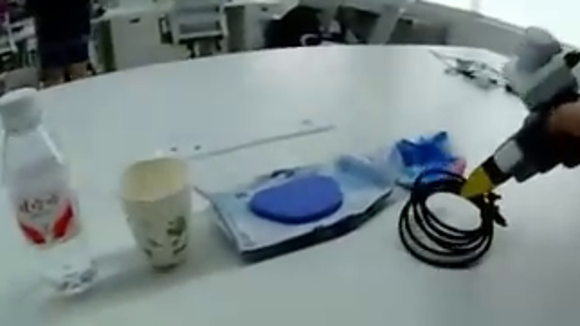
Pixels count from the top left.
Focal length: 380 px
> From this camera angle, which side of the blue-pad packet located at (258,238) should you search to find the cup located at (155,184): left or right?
Left
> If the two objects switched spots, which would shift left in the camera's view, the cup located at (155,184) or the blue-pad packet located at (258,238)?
The blue-pad packet
